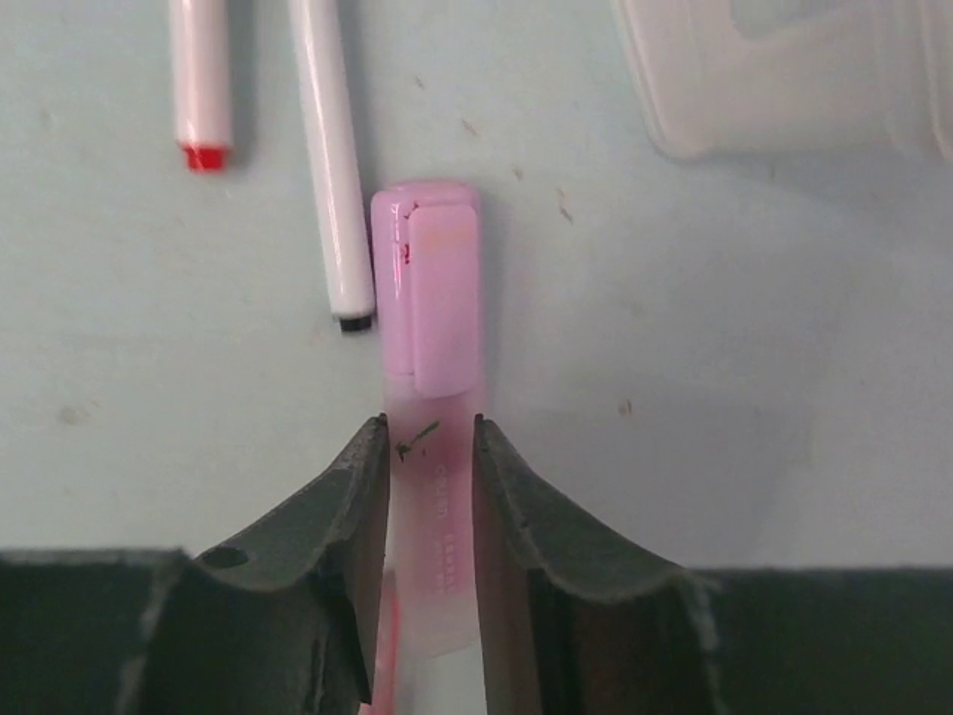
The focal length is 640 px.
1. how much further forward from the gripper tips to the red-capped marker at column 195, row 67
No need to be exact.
approx. 33 mm
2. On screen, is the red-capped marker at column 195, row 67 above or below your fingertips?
above
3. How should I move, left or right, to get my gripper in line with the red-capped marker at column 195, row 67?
left
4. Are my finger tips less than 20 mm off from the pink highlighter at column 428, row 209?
no
